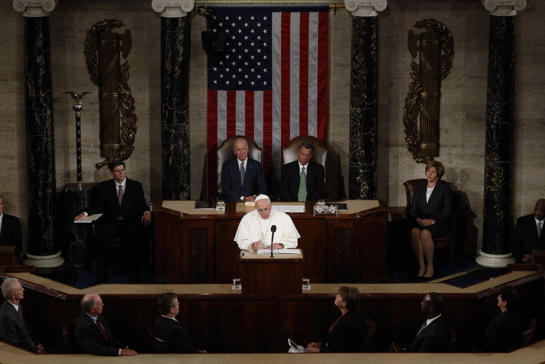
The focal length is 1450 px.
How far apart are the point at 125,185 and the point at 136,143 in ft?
7.54

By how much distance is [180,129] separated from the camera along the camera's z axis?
21056 millimetres

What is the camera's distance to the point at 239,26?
21839 millimetres

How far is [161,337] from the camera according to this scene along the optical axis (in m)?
12.3

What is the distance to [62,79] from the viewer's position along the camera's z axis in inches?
865

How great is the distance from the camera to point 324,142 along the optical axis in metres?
21.9

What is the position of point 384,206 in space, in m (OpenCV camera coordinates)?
(1.45, 0.32, 18.85)

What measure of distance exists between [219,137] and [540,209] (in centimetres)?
530

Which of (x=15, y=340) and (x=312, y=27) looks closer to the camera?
(x=15, y=340)

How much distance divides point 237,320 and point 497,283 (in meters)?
2.72

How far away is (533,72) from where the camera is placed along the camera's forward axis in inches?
851

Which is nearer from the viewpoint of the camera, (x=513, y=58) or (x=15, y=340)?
(x=15, y=340)

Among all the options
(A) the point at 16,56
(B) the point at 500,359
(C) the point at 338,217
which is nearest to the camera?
(B) the point at 500,359

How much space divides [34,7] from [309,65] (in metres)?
4.37

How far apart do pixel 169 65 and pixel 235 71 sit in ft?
5.30

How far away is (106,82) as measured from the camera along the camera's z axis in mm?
21924

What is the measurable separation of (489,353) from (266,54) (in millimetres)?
10939

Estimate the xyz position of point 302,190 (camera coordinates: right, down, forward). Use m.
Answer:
(0.43, 0.12, 20.89)

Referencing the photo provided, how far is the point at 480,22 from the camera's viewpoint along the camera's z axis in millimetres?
21837

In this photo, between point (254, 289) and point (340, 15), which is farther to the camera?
point (340, 15)

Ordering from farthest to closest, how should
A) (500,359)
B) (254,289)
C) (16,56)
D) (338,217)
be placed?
(16,56)
(338,217)
(254,289)
(500,359)

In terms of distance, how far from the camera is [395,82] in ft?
72.9

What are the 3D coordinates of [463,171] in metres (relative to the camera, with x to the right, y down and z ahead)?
(2.95, -0.17, 22.41)
